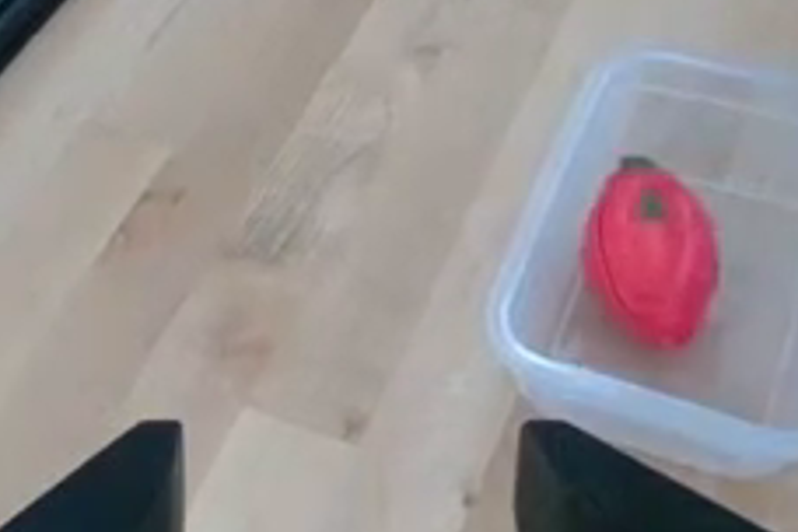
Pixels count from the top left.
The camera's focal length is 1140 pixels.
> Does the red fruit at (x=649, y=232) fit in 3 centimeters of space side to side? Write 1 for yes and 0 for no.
0
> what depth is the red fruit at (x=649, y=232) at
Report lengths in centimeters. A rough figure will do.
41 centimeters
